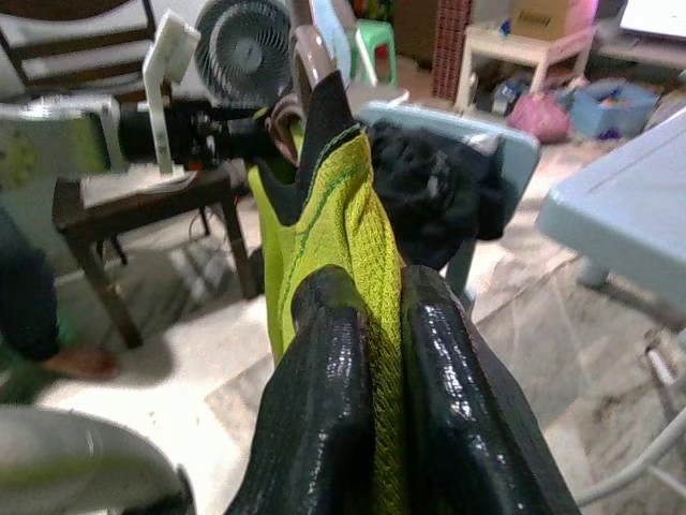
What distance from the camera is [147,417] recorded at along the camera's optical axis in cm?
105.9

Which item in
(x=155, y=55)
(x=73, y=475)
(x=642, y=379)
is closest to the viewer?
(x=155, y=55)

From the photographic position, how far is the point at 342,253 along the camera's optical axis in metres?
0.098

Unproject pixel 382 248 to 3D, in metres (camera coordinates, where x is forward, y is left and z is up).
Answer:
(0.093, -0.008, 0.001)

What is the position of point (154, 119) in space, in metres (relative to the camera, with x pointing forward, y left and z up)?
(0.330, 0.144, 0.102)

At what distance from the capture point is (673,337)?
3.875 ft

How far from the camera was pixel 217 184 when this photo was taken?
3.583ft

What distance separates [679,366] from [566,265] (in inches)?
16.34

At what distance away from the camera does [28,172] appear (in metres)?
0.321

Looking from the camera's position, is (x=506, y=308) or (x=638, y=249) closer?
(x=638, y=249)

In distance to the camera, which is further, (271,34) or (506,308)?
(506,308)

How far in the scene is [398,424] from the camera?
66mm

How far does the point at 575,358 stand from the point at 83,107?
1.222m

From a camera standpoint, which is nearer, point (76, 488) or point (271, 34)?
point (76, 488)

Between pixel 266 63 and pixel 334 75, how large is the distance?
3.072ft

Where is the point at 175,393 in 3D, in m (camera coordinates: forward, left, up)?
(1.111, 0.433, -0.361)

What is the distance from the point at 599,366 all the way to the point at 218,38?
1238 millimetres

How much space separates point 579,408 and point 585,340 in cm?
22.3

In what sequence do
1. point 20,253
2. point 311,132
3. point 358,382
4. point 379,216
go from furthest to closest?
point 20,253 > point 311,132 > point 379,216 > point 358,382

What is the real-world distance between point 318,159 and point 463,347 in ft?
0.237

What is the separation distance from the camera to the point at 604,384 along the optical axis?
3.553 ft

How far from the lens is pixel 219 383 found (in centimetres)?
112.9

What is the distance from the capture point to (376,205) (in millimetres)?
108
